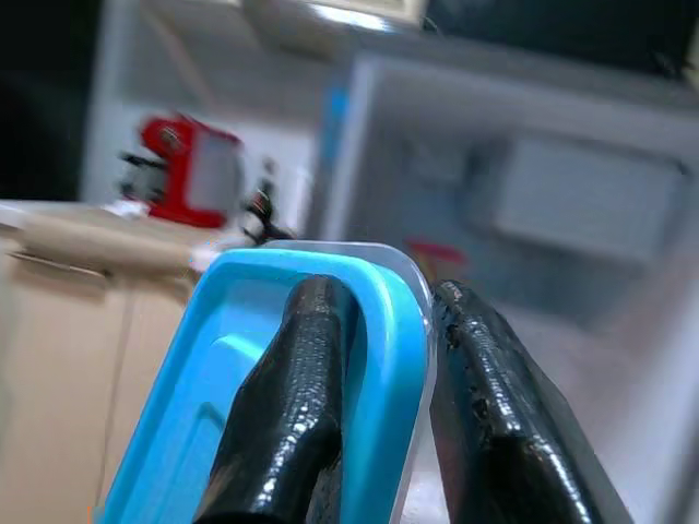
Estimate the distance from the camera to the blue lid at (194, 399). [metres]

0.162

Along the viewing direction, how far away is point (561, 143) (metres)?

0.440

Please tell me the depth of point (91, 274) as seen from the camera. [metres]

0.869

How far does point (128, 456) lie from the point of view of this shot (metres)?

0.176

